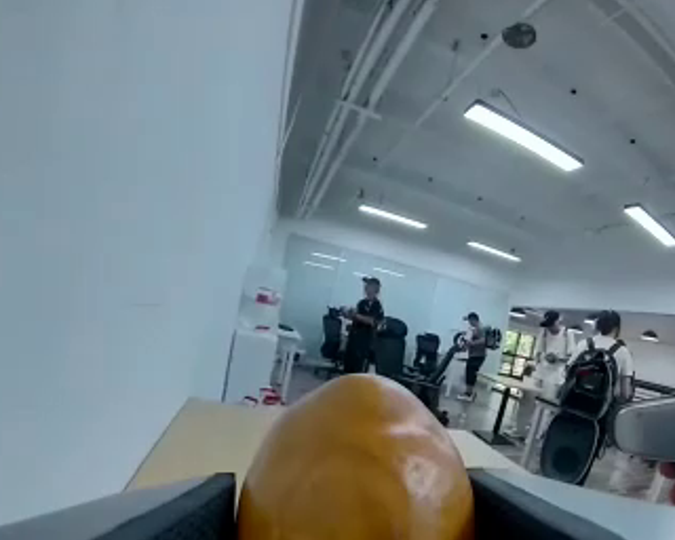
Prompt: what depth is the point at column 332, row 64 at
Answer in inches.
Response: about 115.8in

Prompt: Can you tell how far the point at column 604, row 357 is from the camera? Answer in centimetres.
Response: about 139.0cm

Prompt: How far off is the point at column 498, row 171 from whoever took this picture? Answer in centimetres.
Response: about 422.0cm

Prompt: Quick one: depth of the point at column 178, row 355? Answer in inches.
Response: about 27.5in

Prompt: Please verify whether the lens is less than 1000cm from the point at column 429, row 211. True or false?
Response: true

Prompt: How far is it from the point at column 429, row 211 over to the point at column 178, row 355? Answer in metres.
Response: about 5.137m

